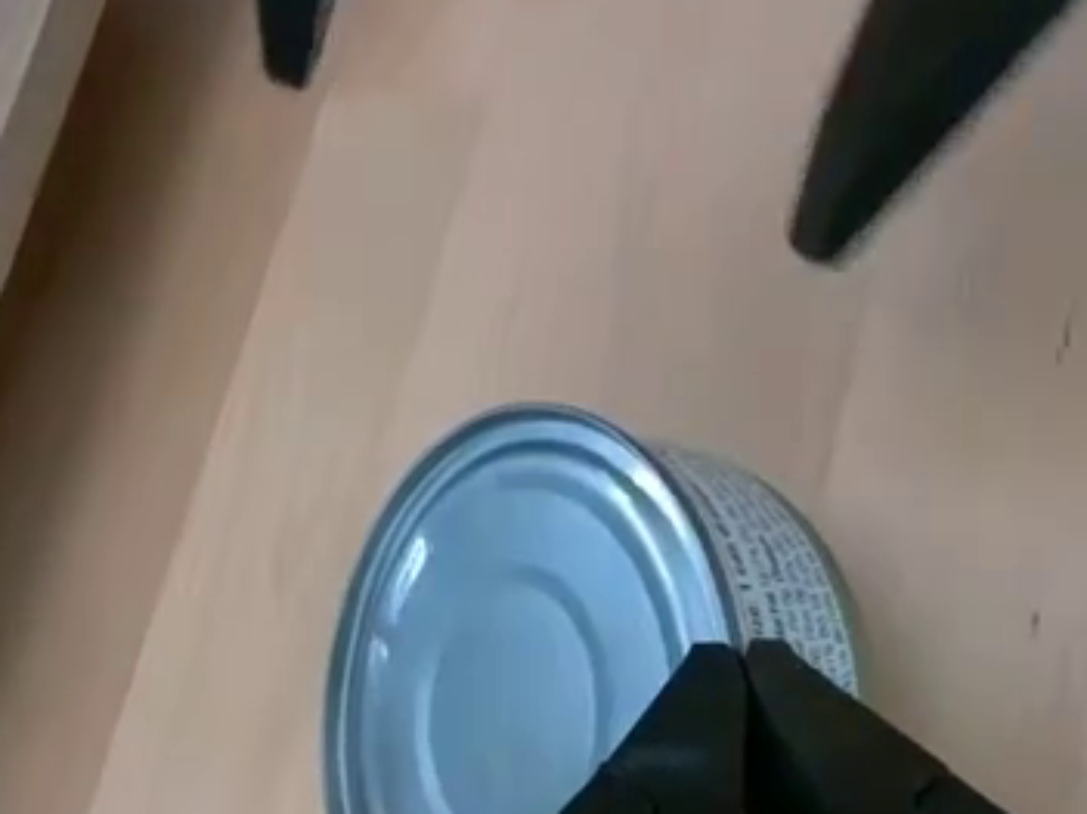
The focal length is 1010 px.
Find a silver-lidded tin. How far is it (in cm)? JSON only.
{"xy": [586, 549], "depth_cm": 12.4}
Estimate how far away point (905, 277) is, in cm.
18.1
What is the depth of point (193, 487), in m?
0.23
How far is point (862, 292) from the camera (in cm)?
18.4
